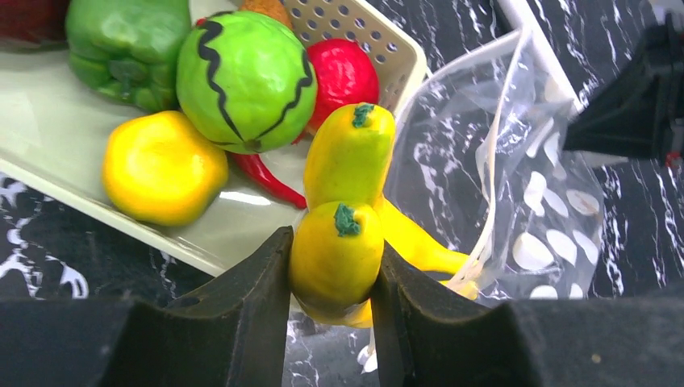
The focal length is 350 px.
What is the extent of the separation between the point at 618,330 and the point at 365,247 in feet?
0.24

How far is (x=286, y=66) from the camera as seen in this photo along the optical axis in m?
0.21

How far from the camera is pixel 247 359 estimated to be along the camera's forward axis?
0.232 feet

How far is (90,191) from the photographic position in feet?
0.77

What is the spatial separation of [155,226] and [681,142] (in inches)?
15.31

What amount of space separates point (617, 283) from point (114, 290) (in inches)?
21.26

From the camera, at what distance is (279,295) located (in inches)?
4.30

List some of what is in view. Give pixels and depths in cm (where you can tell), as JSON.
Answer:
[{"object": "basket", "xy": [387, 47], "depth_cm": 25.5}, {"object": "zip-top bag", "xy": [516, 185]}, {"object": "yellow banana", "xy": [349, 154], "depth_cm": 10.4}]

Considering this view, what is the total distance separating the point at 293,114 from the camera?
221mm

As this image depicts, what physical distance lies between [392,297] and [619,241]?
505 millimetres

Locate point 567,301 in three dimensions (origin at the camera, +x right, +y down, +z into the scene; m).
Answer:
(0.022, 0.010, 0.033)

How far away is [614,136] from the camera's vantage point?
0.951 ft

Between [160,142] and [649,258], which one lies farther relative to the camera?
[649,258]

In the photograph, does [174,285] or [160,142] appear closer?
[160,142]

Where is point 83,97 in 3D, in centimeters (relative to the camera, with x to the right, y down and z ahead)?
(-17.5, -6.9, 23.9)

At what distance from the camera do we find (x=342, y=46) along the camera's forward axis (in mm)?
254

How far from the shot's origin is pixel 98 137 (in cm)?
23.9

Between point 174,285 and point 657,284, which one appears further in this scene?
point 657,284
